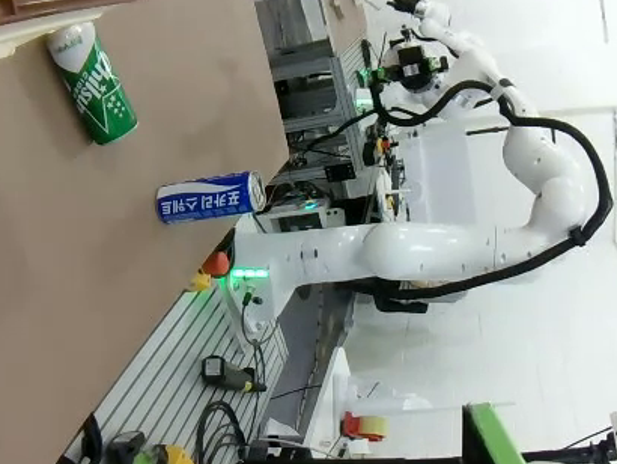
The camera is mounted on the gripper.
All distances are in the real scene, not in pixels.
From the spot at (12, 207) to the spot at (507, 51) it is 361.0 cm.
The spot at (12, 207) has a depth from the camera of 45.8 cm.
In this image, the depth of the spot at (230, 437) is roughly 104.8 cm.
